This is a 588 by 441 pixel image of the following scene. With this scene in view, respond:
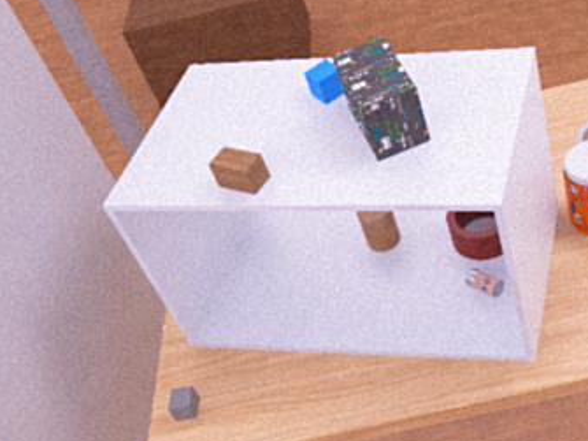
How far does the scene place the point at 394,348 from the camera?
49.72 inches

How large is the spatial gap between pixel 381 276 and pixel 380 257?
0.040 meters

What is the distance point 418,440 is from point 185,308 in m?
0.914

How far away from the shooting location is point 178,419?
130.1cm

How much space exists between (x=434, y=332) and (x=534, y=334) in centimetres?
14.5

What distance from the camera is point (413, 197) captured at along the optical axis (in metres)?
1.045

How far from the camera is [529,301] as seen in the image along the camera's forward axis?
114.6cm

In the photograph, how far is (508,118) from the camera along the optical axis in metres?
1.093

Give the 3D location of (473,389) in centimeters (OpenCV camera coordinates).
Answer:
(23.2, 22.0, 118.5)

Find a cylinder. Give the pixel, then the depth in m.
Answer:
(380,229), 1.367 m

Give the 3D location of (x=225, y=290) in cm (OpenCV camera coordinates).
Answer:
(-10.2, 10.7, 144.8)

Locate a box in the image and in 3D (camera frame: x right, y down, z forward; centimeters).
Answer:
(381, 99), at (10.0, -13.9, 105.6)

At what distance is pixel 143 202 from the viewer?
119.0cm

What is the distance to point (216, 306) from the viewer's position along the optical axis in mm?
1430

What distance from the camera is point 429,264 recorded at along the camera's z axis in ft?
4.439

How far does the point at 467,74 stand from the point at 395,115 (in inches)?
6.54
